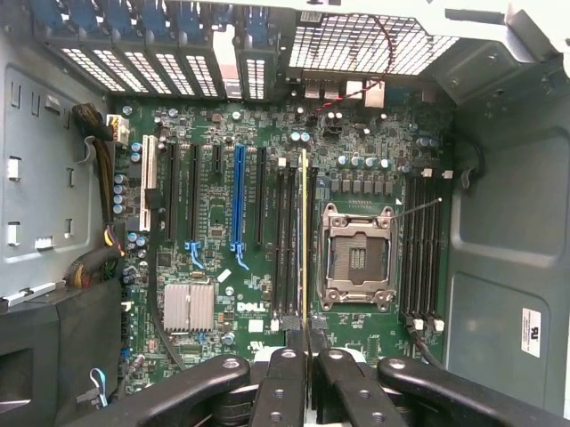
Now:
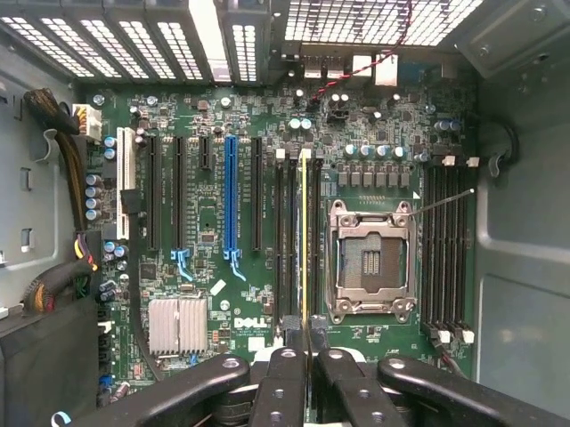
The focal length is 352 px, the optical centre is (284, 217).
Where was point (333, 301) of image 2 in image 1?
[323, 290]
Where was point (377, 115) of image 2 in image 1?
[366, 131]
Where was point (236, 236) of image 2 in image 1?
[241, 231]
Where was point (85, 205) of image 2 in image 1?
[112, 201]
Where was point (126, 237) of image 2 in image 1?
[148, 229]
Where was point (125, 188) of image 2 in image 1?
[147, 187]
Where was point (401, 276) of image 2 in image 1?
[383, 271]
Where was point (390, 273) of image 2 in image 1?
[374, 268]
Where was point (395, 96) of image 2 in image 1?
[383, 115]
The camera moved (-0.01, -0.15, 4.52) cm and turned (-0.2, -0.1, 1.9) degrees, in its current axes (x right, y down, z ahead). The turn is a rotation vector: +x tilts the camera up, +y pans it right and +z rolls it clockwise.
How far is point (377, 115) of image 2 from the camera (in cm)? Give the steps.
Same point in image 1: (366, 131)
Lens distortion: small
Without the rotation = (366, 131) rotated by (0.2, 0.1, -1.9) degrees = (364, 127)
Parallax in x = 364 - 377 = -13 px
Pixels from centre = 364 - 284 = 80 px
Depth = (focal length * move right - pixels from centre * move ahead) / parallax = (352 * (-0.01) - 80 * 4.52) / (-13) = (-3.52 - 361.6) / (-13) = -365.12 / (-13) = 28.1 cm
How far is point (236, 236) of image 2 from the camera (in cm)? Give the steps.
Same point in image 1: (241, 231)
Lens distortion: small
Without the rotation = (241, 231) rotated by (0.2, 0.1, -1.9) degrees = (242, 231)
Parallax in x = 242 - 236 = 6 px, too small to triangulate
Depth by eye ~ 28.5 cm
